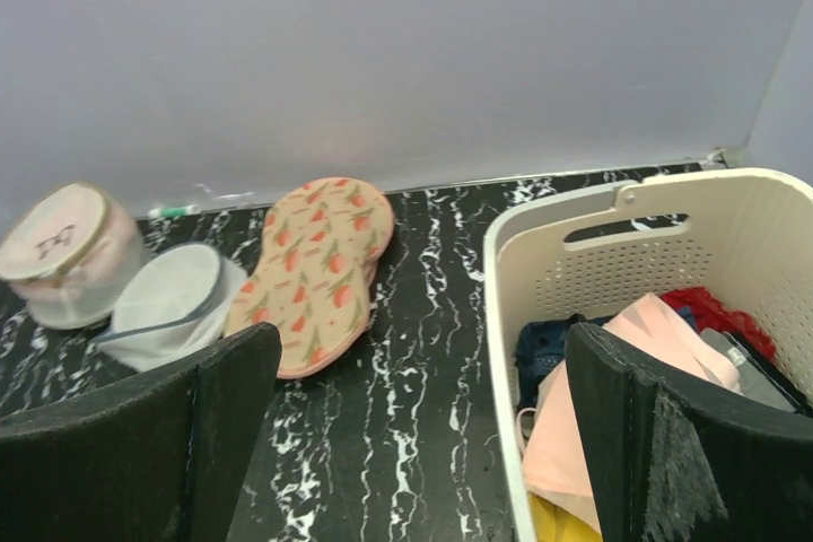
To center the gripper on the cream laundry basket at pixel (499,282), go left or right?
right
From the fingertips, how far forward (along the gripper axis) is the cream laundry basket at pixel (499,282) in centimeters? Number only.
15.5
